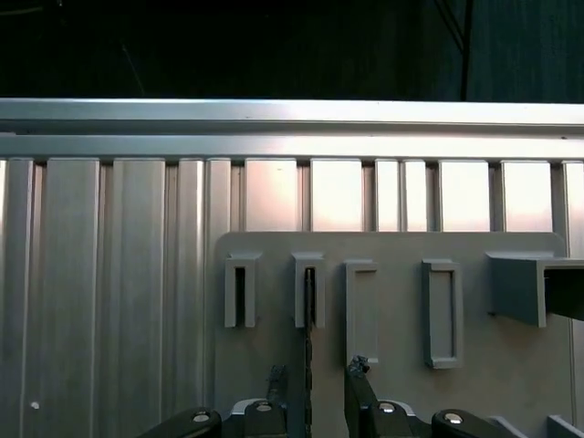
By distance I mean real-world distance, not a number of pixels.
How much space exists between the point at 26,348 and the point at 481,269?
269 mm

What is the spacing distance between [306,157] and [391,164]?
0.052 meters

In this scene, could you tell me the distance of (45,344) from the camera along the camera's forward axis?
0.681 ft

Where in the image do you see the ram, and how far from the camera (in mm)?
(308, 315), 187 mm

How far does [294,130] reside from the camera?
0.223 m

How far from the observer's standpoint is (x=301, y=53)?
106.2 centimetres

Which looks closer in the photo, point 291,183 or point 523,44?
point 291,183

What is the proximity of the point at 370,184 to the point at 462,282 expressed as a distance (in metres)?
0.079

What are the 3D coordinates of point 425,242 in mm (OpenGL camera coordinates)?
(79, -11, -212)

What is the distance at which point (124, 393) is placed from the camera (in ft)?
0.680

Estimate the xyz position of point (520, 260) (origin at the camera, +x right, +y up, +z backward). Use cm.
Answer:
(11.9, -1.9, -18.6)

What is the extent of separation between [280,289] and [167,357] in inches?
3.03

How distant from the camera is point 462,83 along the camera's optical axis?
1014 millimetres

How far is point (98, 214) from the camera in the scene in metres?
0.213

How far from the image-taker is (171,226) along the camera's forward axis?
0.214 meters

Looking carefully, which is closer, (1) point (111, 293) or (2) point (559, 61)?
(1) point (111, 293)

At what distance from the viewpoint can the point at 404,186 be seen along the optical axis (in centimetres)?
22.0
